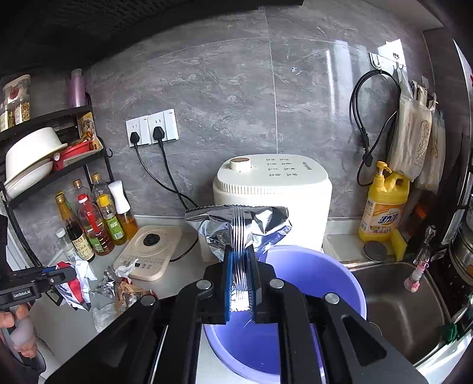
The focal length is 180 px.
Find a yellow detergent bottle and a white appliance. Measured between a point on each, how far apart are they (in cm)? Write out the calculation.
Yellow detergent bottle: pixel (386, 200), depth ≈ 35.6 cm
White appliance: pixel (296, 183), depth ≈ 24.0 cm
Gap across the image ≈ 31.3 cm
Depth gap = 35.6 - 24.0 = 11.6 cm
Distance = √(gap across the image² + depth gap²) = √(31.3² + 11.6²) = 33.4 cm
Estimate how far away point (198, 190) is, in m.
0.51
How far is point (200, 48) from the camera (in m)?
0.33
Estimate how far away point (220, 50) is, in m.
0.32
